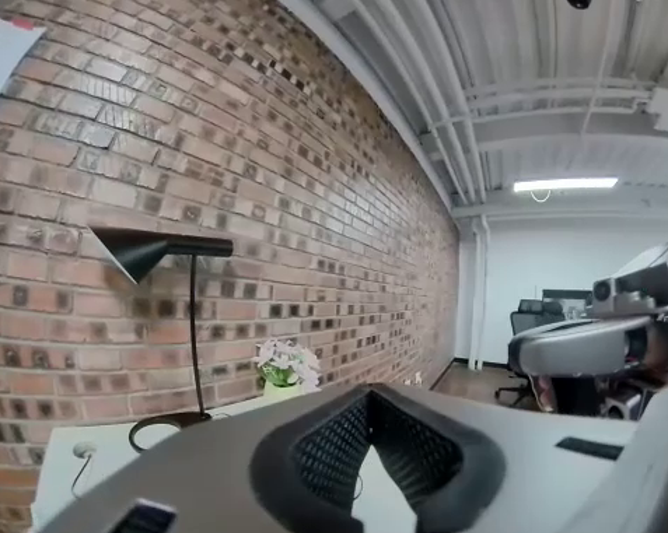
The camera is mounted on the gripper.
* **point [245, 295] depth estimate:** 617 mm
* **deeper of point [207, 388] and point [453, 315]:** point [453, 315]
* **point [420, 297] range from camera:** 1714 mm
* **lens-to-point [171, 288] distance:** 468 mm
